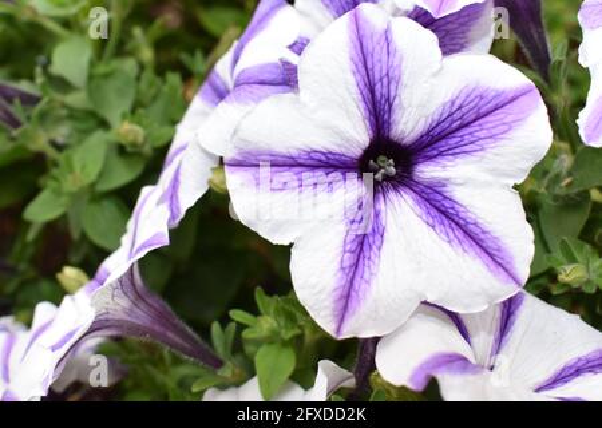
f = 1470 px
Q: Camera distance of the green leaf at pixel 113,94 (cm)? Round it.
A: 39 cm.
Q: From where this photo was taken, how far away is the point at 491,348 (cm)? Round it.
A: 30 cm.
Q: What distance separates the point at 498,325 from the camera (cm)? Round it.
A: 30 cm.
Q: How much distance separates the camera from the point at 412,245 (cm)? Round it.
A: 29 cm.
Q: Give an estimate of the distance between the point at 35,356 and the green leaf at pixel 113,94. (in cm) Round it.
A: 9 cm.
